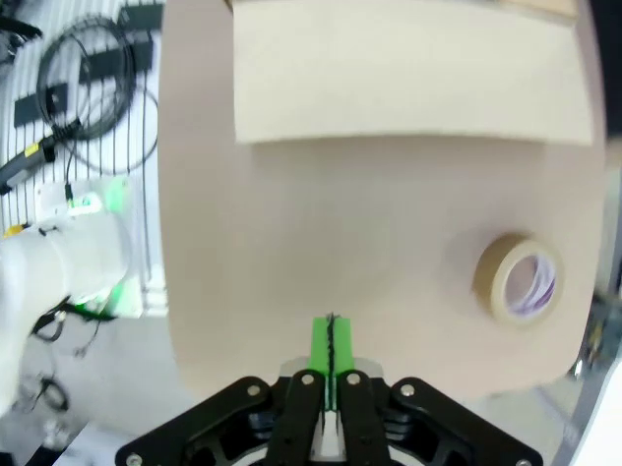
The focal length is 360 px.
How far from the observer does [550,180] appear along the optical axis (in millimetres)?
374

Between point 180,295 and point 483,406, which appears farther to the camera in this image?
point 483,406

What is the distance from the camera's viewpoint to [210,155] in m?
0.378

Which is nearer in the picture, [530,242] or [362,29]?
[362,29]

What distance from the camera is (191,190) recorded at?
0.384 metres

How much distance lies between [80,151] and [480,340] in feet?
2.294

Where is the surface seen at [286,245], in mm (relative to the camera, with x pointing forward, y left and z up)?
(393, 27, -14)

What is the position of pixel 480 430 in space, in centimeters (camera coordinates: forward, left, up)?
(7.5, -4.5, -5.2)

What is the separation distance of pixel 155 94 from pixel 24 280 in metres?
0.353

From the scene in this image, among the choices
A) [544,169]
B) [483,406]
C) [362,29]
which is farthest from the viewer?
[483,406]

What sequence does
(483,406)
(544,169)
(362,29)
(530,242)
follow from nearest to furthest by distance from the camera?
(362,29), (530,242), (544,169), (483,406)

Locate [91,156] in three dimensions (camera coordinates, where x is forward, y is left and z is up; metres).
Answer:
(0.521, 0.384, 0.135)

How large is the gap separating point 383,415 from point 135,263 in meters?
0.548

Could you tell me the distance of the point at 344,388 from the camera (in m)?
0.099

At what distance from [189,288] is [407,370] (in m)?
0.291

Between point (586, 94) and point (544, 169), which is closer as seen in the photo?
point (586, 94)

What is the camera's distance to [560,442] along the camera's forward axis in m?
1.422

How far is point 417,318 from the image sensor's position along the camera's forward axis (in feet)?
1.324

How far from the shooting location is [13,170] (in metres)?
0.485

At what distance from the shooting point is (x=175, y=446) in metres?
0.073

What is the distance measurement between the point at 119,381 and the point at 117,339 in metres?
0.235

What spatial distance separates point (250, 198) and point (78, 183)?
37.0 cm

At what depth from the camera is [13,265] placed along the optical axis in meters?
0.294
